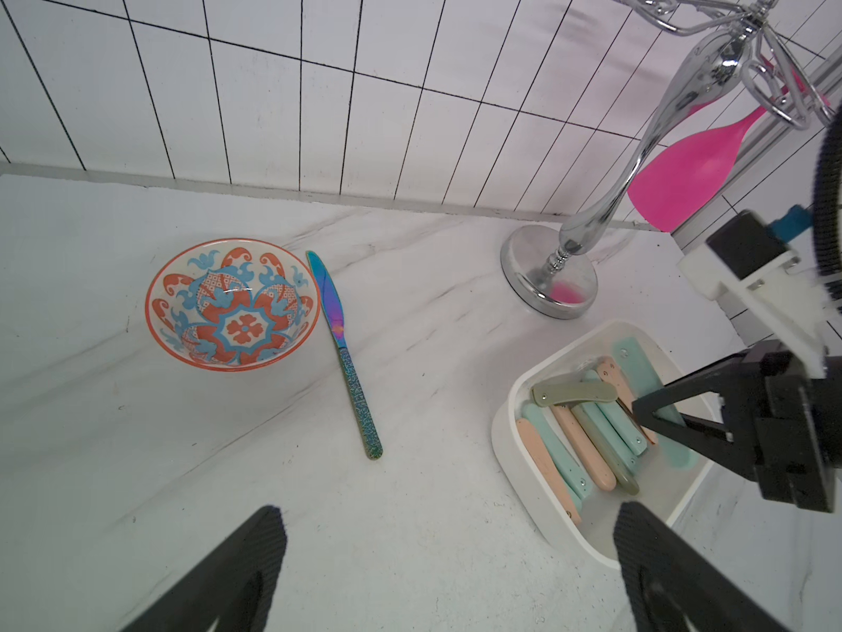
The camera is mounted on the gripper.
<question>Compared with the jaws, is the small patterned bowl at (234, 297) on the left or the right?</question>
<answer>Left</answer>
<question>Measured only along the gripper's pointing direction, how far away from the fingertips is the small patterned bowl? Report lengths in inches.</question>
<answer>Roughly 9.4 inches</answer>
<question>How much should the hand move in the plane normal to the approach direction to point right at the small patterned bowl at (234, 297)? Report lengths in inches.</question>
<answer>Left 7.3 inches, down 1.7 inches</answer>
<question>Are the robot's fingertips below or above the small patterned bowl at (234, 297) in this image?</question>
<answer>Below</answer>
